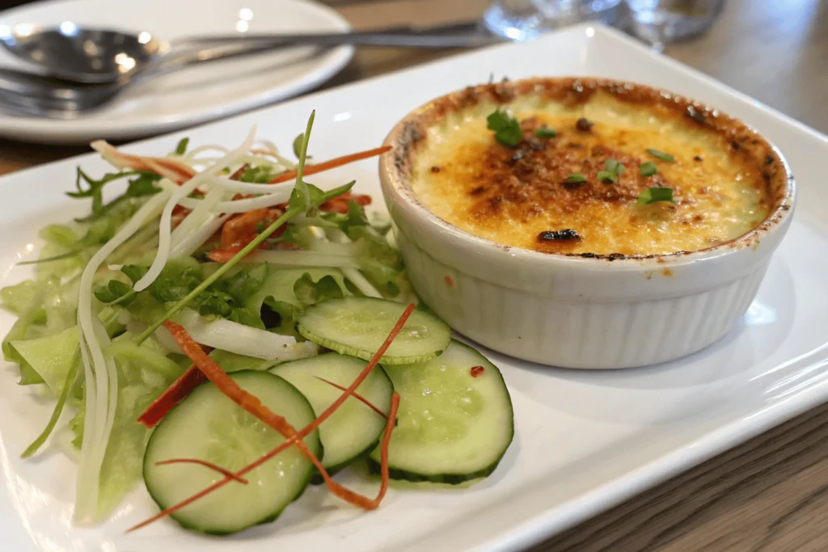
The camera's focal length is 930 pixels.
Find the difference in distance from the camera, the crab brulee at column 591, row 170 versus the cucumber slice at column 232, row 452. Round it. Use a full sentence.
The depth offset of the crab brulee at column 591, row 170 relative to the cucumber slice at column 232, row 452 is 7 cm.

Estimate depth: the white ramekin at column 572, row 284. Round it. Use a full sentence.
The white ramekin at column 572, row 284 appears at a camera distance of 24 cm.

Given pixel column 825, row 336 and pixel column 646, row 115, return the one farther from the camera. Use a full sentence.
Between pixel column 825, row 336 and pixel column 646, row 115, the more distant from the lens is pixel column 646, row 115.

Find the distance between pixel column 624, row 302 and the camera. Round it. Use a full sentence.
From the viewpoint of this photo, pixel column 624, row 302 is 24 cm away.

